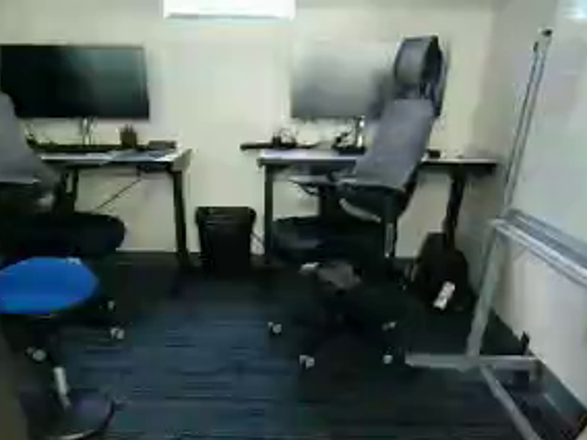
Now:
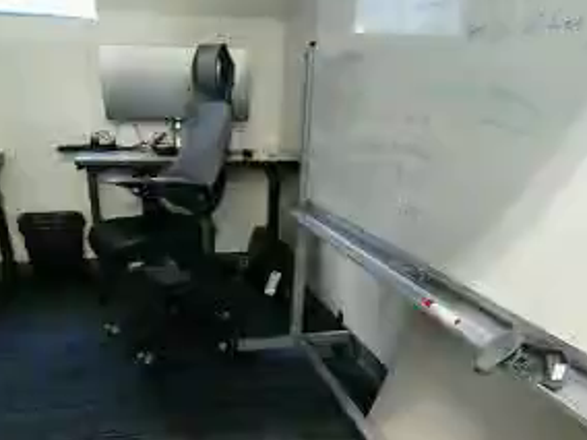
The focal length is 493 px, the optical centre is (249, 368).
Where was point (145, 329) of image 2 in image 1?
[309, 332]
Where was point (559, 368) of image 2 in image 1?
out of view
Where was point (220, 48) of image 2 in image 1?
[430, 42]
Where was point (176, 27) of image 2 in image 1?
[377, 23]
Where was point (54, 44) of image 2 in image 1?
[251, 43]
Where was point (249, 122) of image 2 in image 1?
[440, 121]
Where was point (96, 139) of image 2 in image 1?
[278, 137]
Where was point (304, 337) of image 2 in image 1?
[483, 359]
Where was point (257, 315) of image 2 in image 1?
[429, 329]
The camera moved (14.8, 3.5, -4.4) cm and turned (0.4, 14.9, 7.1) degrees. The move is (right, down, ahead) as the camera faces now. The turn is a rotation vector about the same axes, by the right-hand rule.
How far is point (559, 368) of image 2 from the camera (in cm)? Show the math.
Same point in image 1: out of view, so can't triangulate
Depth ≈ 80.3 cm
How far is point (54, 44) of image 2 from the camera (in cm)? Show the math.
Same point in image 1: (251, 43)
Lens distortion: small
Without the rotation = (251, 43) rotated by (-0.4, -14.9, -7.1) degrees = (78, 44)
Shift in x = 78 - 54 = 24 px
Pixels from centre = 78 - 249 = -171 px
Depth = (focal length · move right - pixels from centre · move ahead) / shift = (493 · 14.8 - (-171) · (-4.4)) / 24 = (7296.4 - 752.4) / 24 = 6544 / 24 = 272.7 cm
